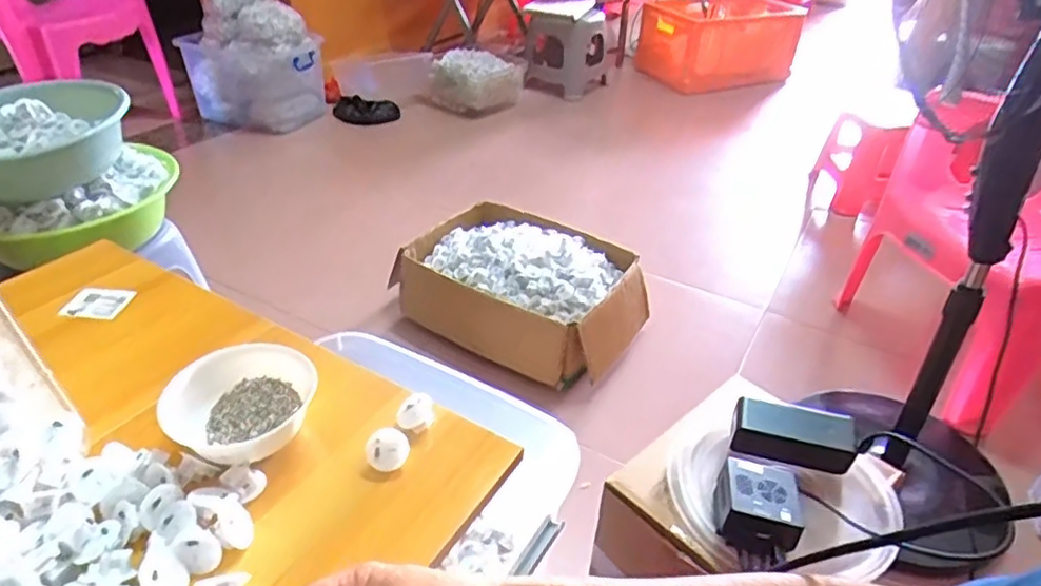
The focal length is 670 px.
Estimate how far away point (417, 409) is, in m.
0.566
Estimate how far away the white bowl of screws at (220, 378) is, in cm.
55.1
